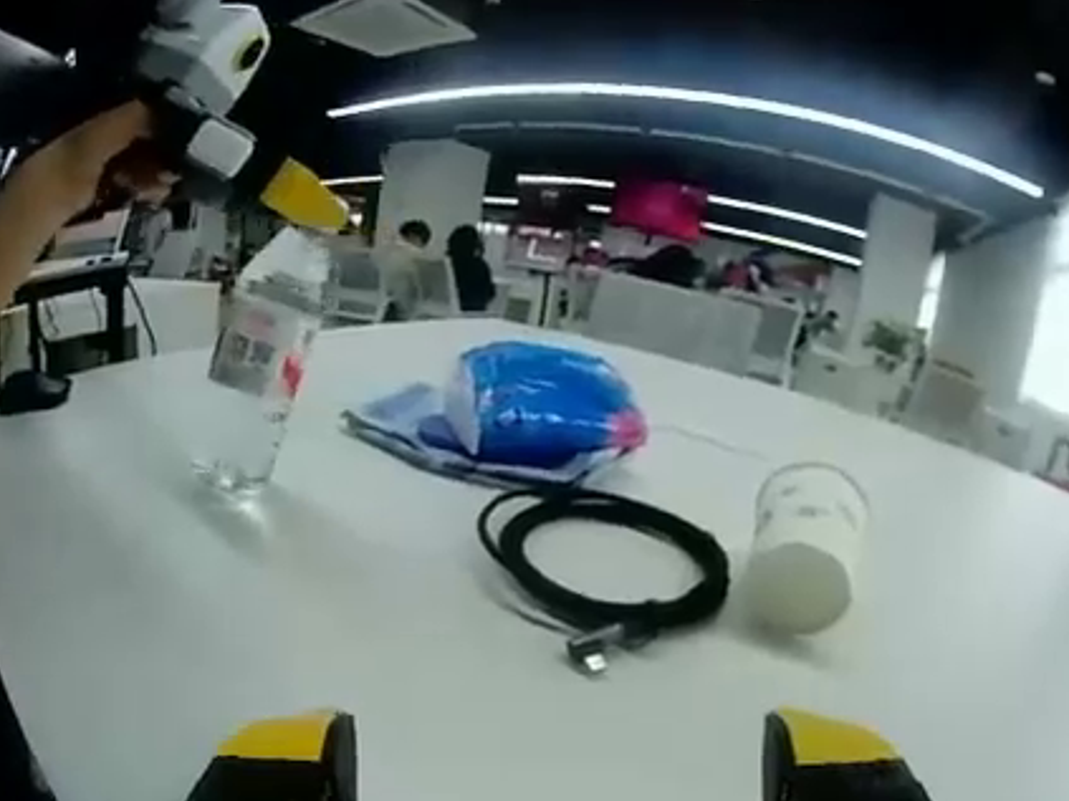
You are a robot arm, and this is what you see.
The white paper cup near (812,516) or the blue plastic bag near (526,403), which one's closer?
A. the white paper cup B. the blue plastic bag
A

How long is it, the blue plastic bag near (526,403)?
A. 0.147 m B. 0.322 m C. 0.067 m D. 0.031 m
A

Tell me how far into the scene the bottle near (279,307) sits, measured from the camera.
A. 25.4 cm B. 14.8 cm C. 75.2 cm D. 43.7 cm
A

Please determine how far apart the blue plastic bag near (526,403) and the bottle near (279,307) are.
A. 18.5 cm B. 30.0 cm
A

